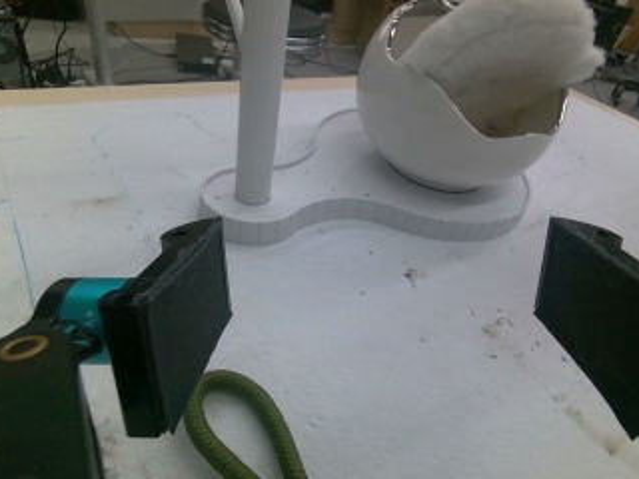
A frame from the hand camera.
| point <538, 424> depth | 18 cm |
| straight-line distance point <576, 56> to point <460, 230> | 12 cm |
| extra camera distance point <292, 66> compared to point <460, 230> | 192 cm |
| depth to point <336, 180> | 28 cm |
| point <480, 84> vs point <622, 446> closest | point <622, 446> |
| point <576, 56> z distance from camera | 23 cm |
| Distance (point <292, 66>, point <538, 424>) | 223 cm |
